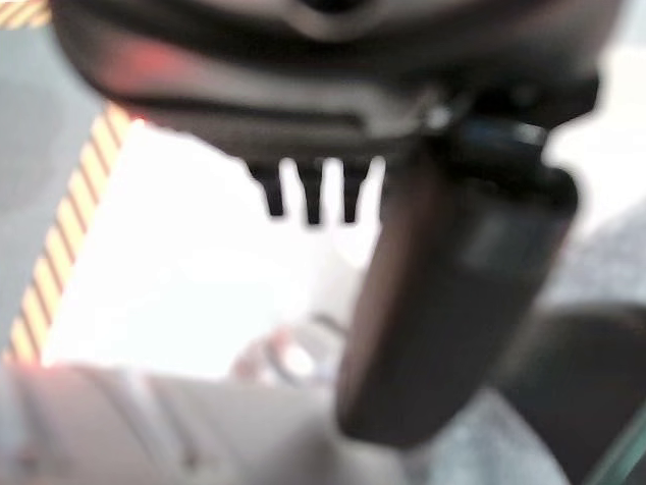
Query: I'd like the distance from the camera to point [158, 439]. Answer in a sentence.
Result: Along the camera's viewing axis, point [158, 439] is 0.111 metres out.
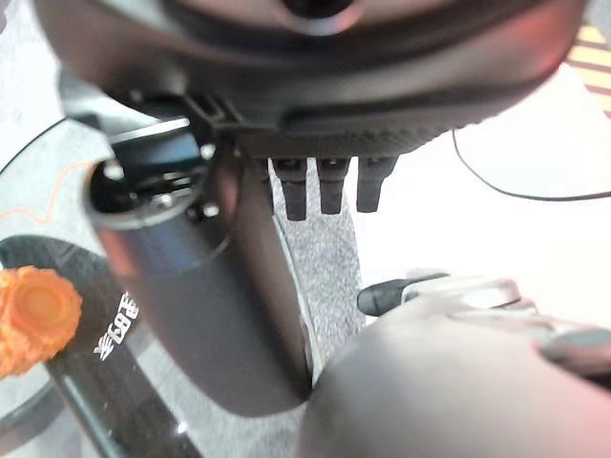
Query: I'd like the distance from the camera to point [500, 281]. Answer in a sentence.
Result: Along the camera's viewing axis, point [500, 281] is 0.112 metres out.
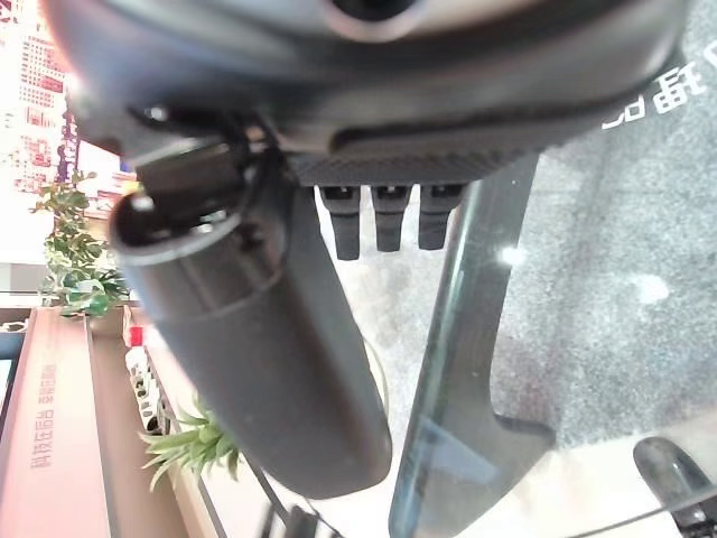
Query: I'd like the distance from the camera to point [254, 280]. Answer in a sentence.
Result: Along the camera's viewing axis, point [254, 280] is 0.052 metres out.
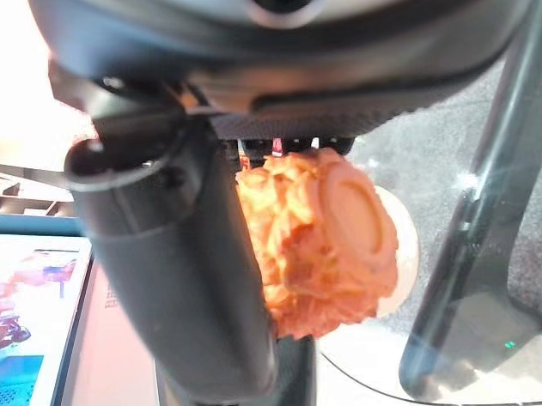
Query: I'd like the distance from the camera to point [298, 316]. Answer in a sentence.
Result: Along the camera's viewing axis, point [298, 316] is 0.089 metres out.
